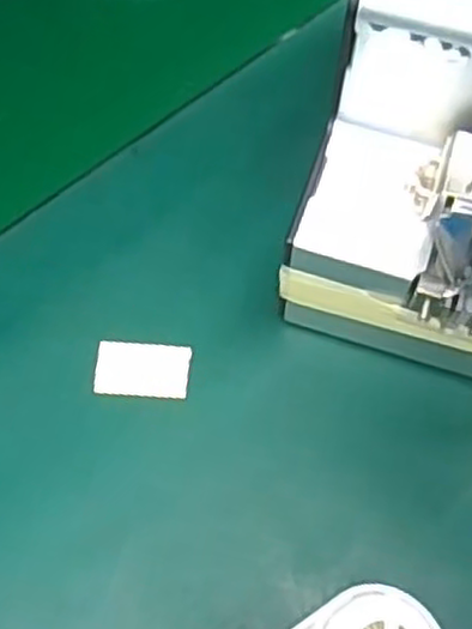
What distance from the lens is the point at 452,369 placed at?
368 mm

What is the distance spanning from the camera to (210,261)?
38.7cm

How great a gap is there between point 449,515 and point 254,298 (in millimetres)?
123

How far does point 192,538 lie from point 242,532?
0.02 m

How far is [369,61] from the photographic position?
1.053 feet

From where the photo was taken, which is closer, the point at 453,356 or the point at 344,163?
the point at 344,163

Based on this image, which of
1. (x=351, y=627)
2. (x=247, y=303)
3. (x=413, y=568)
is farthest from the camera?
(x=247, y=303)

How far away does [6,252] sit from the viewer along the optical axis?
0.39 meters

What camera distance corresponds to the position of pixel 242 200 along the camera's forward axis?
1.284 feet

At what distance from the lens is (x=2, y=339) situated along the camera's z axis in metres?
0.37

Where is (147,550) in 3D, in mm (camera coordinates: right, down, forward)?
(-37, 98, 347)

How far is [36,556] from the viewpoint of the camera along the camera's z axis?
0.35m

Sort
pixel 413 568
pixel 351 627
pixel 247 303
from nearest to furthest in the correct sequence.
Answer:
pixel 351 627 < pixel 413 568 < pixel 247 303

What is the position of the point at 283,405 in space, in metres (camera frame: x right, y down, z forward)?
(0.020, 0.039, 0.360)

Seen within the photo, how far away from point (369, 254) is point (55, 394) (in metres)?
0.15

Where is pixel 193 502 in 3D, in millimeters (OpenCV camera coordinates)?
(-18, 79, 350)

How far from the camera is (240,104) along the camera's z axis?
0.41 m

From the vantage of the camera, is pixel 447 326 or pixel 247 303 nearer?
pixel 447 326

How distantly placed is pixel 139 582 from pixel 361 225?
17.0 cm

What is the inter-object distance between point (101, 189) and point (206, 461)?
0.14 m

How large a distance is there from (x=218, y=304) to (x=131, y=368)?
0.05 m

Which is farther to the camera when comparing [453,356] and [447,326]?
[453,356]

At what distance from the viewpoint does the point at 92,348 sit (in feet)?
1.22
